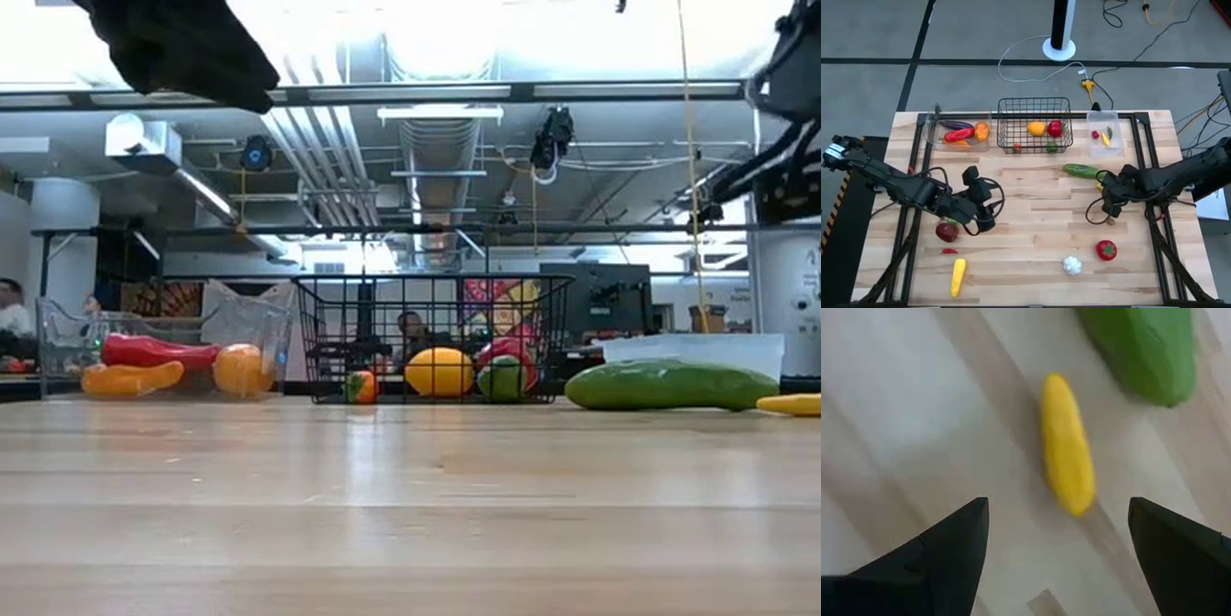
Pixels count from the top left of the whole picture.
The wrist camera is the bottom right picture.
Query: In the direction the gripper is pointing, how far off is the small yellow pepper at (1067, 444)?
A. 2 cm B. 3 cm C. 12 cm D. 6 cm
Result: B
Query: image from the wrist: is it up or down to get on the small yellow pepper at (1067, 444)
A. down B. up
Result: B
